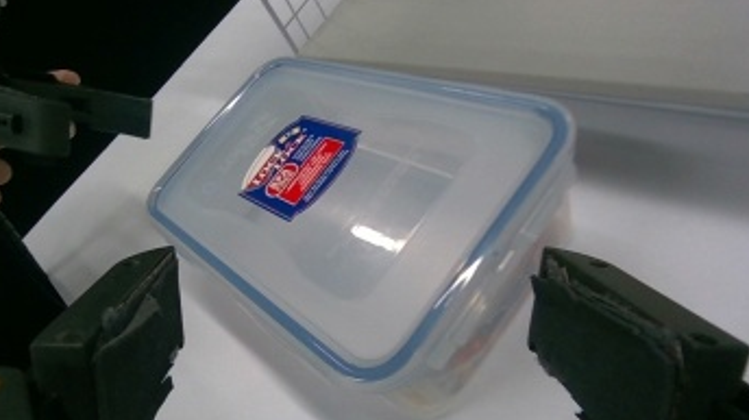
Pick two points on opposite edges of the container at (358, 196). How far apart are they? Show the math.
Physical size ≈ 12.5 cm
Opposite edges: (273, 336), (451, 84)
Size in the image = sqrt((451 - 273)^2 + (336 - 84)^2) = 309 px
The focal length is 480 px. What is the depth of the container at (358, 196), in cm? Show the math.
Distance from the camera = focal length * physical size / size in the image = 480 * 12.5 / 309 = 19.4 cm
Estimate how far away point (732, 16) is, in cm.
20.9
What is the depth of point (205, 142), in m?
0.268
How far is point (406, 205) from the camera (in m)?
0.173
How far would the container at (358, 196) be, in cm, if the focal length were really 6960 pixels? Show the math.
Distance from the camera = focal length * physical size / size in the image = 6960 * 12.5 / 309 = 281.6 cm
